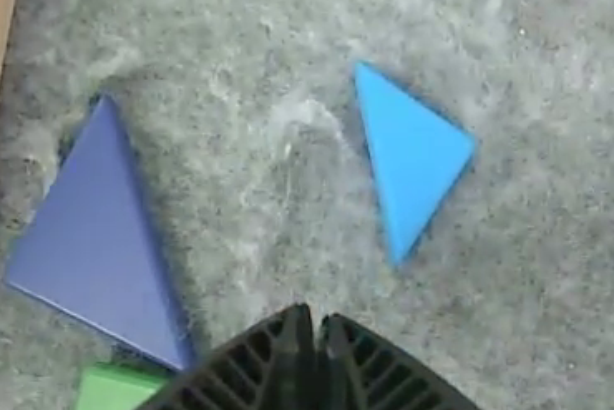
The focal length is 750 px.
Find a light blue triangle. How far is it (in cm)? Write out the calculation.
Pixel: (407, 153)
Edges: (371, 164), (473, 143)
Size in the image = sqrt((473 - 371)**2 + (164 - 143)**2) = 104 px
Actual size ~ 2.5 cm
Distance from the camera = focal length * actual size / size in the image = 750 * 2.5 / 104 = 18.0 cm
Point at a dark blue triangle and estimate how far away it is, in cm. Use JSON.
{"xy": [97, 246], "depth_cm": 16.8}
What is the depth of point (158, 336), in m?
0.168
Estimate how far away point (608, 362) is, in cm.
18.2
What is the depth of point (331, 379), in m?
0.116
